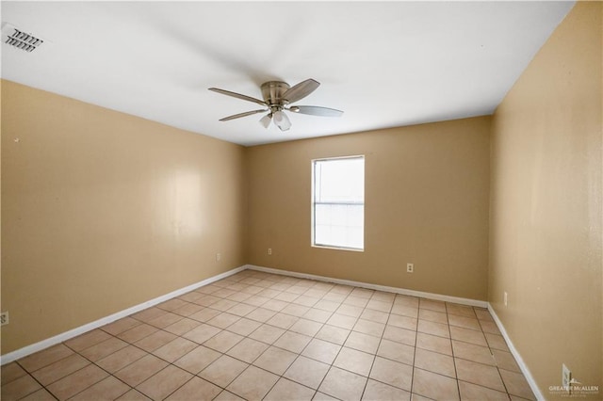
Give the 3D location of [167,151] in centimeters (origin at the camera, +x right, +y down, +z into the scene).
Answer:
(-192, -71, 341)

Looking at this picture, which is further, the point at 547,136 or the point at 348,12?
the point at 547,136

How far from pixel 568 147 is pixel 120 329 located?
4.12 m

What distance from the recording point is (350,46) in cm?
164

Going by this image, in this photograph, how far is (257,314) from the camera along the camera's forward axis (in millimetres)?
2943

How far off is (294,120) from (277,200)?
1.77 metres

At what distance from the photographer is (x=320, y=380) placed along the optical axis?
6.12 ft

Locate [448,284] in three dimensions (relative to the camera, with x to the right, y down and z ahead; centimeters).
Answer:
(200, 115, 325)

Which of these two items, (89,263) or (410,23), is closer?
(410,23)

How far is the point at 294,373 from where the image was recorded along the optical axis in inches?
76.5

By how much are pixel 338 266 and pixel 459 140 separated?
255cm

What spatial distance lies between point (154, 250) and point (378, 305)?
10.2 ft

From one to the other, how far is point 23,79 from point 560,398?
15.1 feet

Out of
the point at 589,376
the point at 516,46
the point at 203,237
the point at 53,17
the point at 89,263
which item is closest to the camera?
the point at 589,376

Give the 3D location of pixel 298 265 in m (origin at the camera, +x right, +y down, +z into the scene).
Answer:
(-0.06, 1.20, 4.35)

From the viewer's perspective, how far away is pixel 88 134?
8.56 ft

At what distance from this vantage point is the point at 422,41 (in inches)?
62.7

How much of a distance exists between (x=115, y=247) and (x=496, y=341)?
167 inches

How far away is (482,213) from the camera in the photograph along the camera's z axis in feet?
10.00

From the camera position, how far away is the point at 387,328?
261 centimetres

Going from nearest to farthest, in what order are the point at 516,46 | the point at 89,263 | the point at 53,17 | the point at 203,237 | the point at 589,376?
1. the point at 589,376
2. the point at 53,17
3. the point at 516,46
4. the point at 89,263
5. the point at 203,237

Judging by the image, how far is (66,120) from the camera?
2453mm

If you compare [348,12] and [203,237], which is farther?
[203,237]
